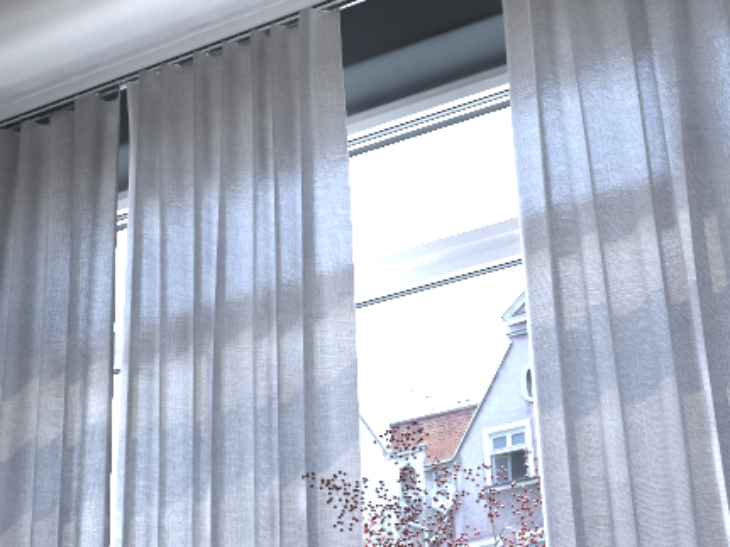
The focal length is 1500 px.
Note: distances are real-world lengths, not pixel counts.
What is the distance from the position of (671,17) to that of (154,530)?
165 cm

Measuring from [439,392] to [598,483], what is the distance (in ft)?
2.73

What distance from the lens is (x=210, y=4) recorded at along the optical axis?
4.13 meters

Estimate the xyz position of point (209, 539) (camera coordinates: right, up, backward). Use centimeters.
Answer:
(-34, -59, -341)

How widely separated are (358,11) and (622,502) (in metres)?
1.62

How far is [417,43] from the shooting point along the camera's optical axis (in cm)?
382

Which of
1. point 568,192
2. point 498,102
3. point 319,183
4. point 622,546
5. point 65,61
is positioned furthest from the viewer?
point 65,61

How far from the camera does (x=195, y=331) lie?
3.60 meters

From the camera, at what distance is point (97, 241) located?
398cm

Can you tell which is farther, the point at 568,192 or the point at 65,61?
the point at 65,61

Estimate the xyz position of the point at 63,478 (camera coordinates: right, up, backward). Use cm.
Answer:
(-72, -49, -370)

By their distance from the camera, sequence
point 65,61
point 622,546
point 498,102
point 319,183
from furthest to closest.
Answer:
point 65,61, point 498,102, point 319,183, point 622,546

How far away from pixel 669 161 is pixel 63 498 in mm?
1659

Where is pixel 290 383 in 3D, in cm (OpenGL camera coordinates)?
(-16, -25, -340)

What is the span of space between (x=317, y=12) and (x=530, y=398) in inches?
43.1

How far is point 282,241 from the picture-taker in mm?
3545

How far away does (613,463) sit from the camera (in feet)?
9.73

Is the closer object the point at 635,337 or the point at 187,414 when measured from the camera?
the point at 635,337

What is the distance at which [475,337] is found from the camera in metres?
3.69

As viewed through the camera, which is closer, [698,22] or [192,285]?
[698,22]

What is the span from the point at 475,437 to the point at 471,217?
22.7 inches

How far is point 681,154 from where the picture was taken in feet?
10.2

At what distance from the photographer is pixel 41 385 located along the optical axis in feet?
12.7
